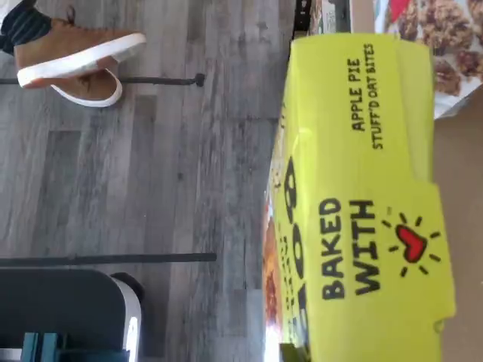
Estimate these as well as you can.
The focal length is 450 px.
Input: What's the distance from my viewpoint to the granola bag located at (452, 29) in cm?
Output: 25.6 centimeters.
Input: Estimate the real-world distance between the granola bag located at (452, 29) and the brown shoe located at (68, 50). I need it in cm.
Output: 95.9 centimeters.
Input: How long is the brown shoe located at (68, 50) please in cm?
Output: 25.9 centimeters.
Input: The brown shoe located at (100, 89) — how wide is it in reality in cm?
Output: 7.6 centimeters.
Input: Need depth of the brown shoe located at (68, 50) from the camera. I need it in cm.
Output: 103.2 centimeters.
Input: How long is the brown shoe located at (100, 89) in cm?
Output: 14.5 centimeters.
